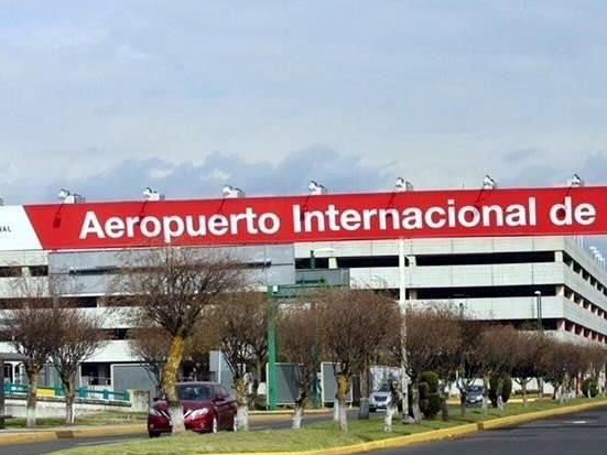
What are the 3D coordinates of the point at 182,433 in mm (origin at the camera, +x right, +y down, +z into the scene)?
(-2827, 4804, 31965)

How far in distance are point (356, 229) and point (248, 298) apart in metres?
17.1

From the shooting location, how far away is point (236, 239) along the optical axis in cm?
3326

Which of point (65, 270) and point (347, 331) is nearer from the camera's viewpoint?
point (347, 331)

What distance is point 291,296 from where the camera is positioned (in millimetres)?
51392

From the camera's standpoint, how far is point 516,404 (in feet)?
229

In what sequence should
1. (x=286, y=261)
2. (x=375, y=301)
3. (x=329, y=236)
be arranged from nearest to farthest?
(x=329, y=236)
(x=375, y=301)
(x=286, y=261)

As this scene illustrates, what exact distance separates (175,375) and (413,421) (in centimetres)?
938

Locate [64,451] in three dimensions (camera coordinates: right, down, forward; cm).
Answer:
(-496, 464, 2847)

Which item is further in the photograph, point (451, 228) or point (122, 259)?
point (122, 259)

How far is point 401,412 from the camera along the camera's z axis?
46858 millimetres

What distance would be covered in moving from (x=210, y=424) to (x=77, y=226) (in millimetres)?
6903

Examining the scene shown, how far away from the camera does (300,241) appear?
32919 mm

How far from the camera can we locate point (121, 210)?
33.6 metres

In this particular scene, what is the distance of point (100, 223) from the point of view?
111 feet

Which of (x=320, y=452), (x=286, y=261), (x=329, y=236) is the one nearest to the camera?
(x=320, y=452)

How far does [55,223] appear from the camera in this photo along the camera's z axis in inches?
1327

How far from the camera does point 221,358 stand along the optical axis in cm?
6362

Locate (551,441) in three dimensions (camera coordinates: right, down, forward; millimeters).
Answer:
(5898, 5084, 32476)

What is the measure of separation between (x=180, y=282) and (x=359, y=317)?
528cm

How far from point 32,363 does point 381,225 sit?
73.3 ft

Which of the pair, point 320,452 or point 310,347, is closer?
point 320,452

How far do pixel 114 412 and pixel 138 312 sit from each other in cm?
1932
